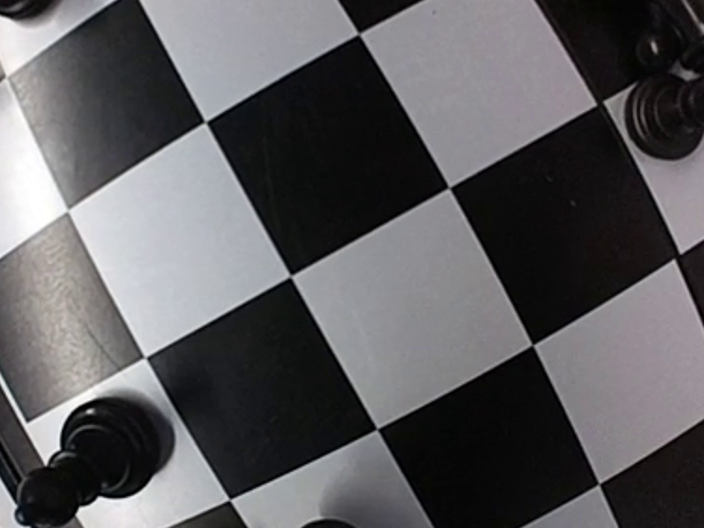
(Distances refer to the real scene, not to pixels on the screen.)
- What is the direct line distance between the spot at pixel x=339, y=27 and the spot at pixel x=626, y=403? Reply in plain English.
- I'd say 0.086 metres.
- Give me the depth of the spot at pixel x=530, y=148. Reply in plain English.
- Roughly 0.108 metres.
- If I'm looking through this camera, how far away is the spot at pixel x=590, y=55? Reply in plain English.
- 0.107 metres, roughly.
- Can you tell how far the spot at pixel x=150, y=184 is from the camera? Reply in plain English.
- The camera is 0.111 metres from the spot at pixel x=150, y=184.
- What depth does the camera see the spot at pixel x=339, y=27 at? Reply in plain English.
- Approximately 0.109 metres.
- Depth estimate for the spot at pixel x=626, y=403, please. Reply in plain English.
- 0.110 metres, roughly.
